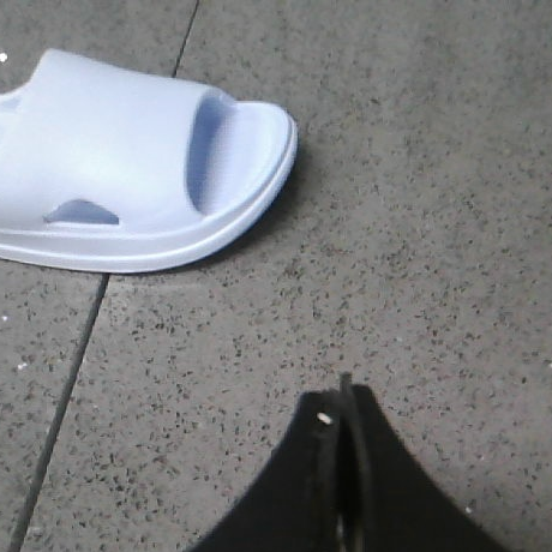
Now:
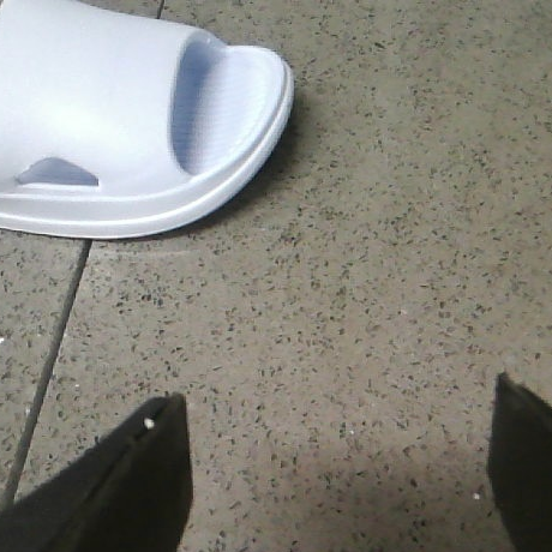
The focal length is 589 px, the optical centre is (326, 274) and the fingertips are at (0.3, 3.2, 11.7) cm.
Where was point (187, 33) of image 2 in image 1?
[202, 90]
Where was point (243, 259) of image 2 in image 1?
[249, 291]
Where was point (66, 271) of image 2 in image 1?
[86, 302]
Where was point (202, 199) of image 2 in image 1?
[212, 237]
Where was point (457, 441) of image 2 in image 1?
[450, 458]
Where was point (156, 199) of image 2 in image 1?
[171, 237]
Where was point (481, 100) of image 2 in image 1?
[469, 149]
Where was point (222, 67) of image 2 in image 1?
[233, 121]
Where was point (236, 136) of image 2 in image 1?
[245, 181]
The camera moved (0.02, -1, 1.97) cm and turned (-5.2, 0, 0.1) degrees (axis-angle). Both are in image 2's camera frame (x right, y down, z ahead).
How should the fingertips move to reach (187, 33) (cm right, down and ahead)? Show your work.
Match in image 1: (202, 90)
Lens distortion: small
Without the rotation = (202, 90) rotated by (5.2, 0, -0.1) degrees = (197, 30)
Shift in x = 197 - 187 = 10 px
Pixels from centre = 197 - 326 = -129 px
Depth = (focal length · move right - pixels from centre · move ahead) / shift = (589 · 0.02 - (-129) · 1.97) / 10 = (11.78 - (-254.13)) / 10 = 265.91 / 10 = 26.6 cm
Right of the camera = (x - centre x) · depth / focal length = (187 - 326) · 26.6 / 589 = -6.3 cm
Down from the camera = (y - centre y) · depth / focal length = (33 - 274) · 26.6 / 589 = -10.9 cm
From the fingertips = (right, down, depth) - fingertips = (-6.3, -10.9, 26.6) - (0.3, 3.2, 11.7) = (-6.6, -14.1, 14.9) cm
Between the fingers? no
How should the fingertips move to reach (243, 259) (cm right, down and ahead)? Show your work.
Match in image 1: (249, 291)
Lens distortion: small
Without the rotation = (249, 291) rotated by (5.2, 0, -0.1) degrees = (249, 238)
Shift in y = 238 - 259 = -21 px
Pixels from centre = 238 - 274 = -36 px
Depth = (focal length · move down - pixels from centre · move ahead) / shift = (589 · (-1) - (-36) · 1.97) / (-21) = (-589 - (-70.92)) / (-21) = -518.08 / (-21) = 24.7 cm
Right of the camera = (x - centre x) · depth / focal length = (243 - 326) · 24.7 / 589 = -3.5 cm
Down from the camera = (y - centre y) · depth / focal length = (259 - 274) · 24.7 / 589 = -0.6 cm
From the fingertips = (right, down, depth) - fingertips = (-3.5, -0.6, 24.7) - (0.3, 3.2, 11.7) = (-3.8, -3.8, 13.0) cm
Between the fingers? no
